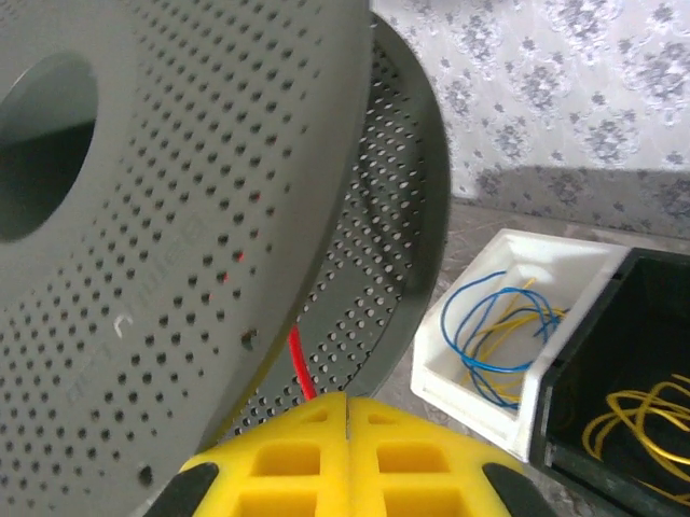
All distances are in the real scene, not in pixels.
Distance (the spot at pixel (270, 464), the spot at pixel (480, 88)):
52 cm
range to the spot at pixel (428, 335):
38 cm
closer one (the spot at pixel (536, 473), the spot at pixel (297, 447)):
the spot at pixel (297, 447)
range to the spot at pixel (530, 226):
53 cm
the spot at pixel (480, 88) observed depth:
50 cm
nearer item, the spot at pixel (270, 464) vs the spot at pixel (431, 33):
the spot at pixel (270, 464)
